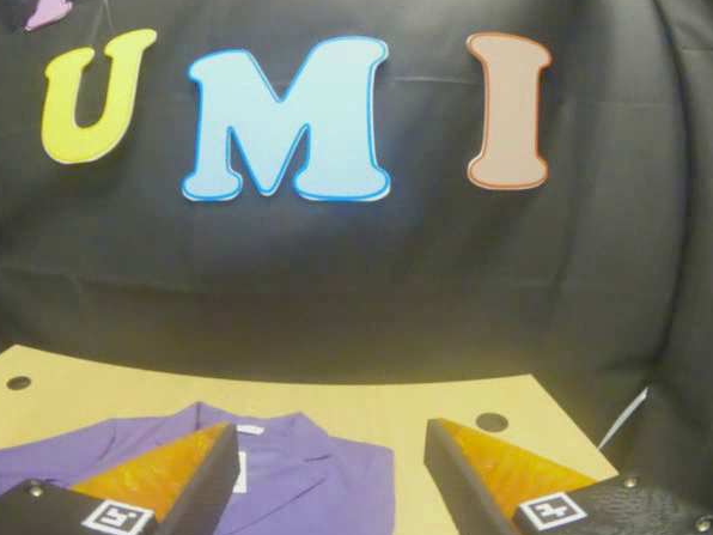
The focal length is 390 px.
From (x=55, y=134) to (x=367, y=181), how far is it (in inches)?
23.97

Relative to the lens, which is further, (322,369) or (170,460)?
(322,369)

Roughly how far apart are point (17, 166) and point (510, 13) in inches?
40.12

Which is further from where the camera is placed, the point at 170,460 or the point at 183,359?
the point at 183,359

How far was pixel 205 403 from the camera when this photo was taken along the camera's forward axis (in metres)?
0.52

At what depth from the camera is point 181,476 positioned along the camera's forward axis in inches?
3.57

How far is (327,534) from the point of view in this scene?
303 millimetres

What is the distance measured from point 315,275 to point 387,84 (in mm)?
366

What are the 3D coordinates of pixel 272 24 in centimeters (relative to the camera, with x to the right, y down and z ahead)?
(-13.3, -46.0, 50.8)

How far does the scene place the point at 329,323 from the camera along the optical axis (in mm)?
638

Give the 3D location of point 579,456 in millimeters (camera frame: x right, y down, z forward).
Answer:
(327, 310, 421)

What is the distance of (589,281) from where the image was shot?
0.62 metres

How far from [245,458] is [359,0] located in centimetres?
81.0

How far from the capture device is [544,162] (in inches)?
22.90

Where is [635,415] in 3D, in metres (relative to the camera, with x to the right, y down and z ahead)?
(0.600, 0.360, 0.594)

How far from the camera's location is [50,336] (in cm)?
62.4

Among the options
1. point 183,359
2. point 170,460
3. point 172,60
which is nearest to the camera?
point 170,460

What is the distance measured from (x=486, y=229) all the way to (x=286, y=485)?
522 mm

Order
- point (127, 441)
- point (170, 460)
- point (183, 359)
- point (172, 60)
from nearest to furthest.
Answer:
point (170, 460), point (127, 441), point (172, 60), point (183, 359)

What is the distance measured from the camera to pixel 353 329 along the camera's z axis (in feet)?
2.11

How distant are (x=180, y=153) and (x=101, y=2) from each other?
1.538 ft

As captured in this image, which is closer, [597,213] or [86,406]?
[86,406]

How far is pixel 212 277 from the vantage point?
60.9 cm
